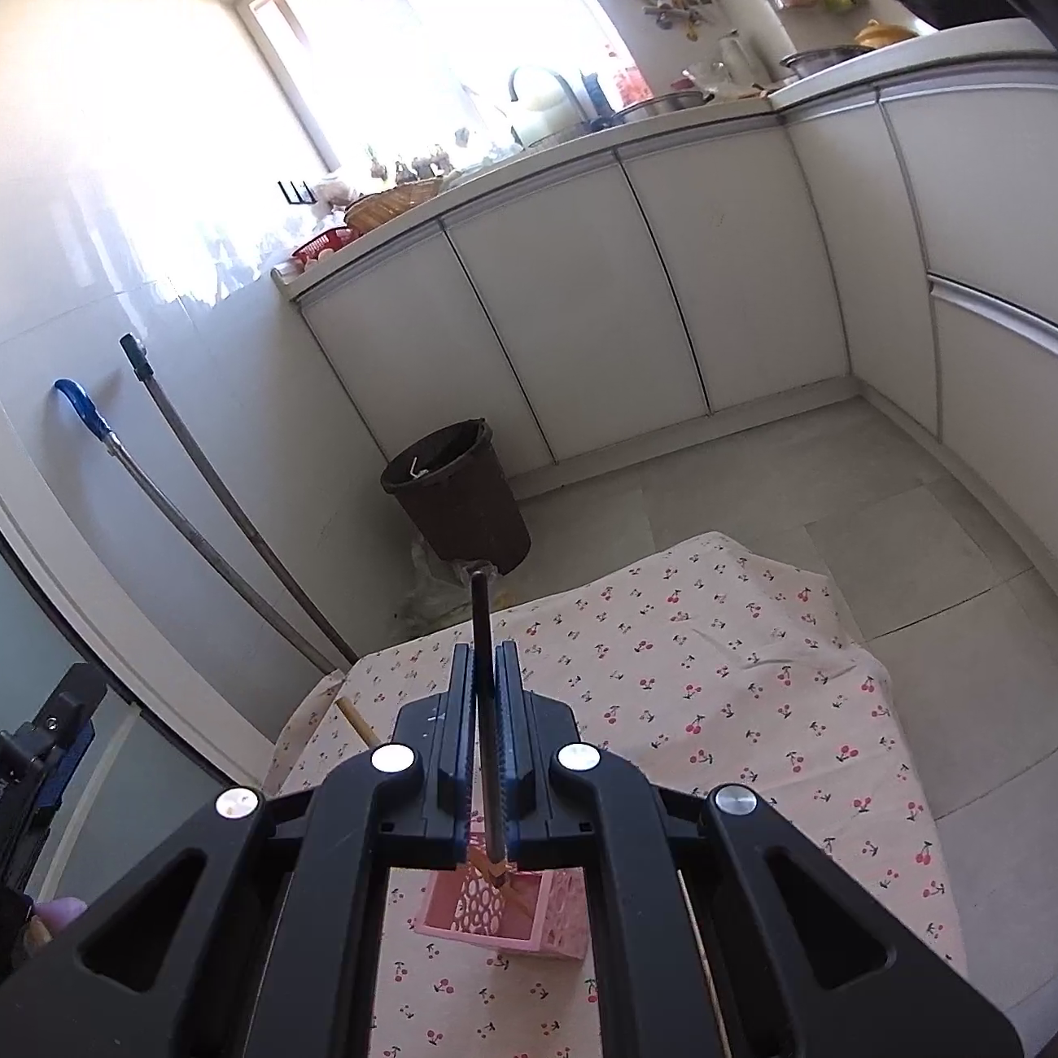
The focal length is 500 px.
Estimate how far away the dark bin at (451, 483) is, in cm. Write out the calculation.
True size: about 21.4 cm
Edges: (413, 522), (510, 488)
Size in pixels = sqrt((510 - 413)^2 + (522 - 488)^2) = 103 px
Distance from the camera = focal length * true size / size in pixels = 500 * 21.4 / 103 = 103.9 cm
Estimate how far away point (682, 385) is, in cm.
105.3
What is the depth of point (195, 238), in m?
0.760
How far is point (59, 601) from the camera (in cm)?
34.9
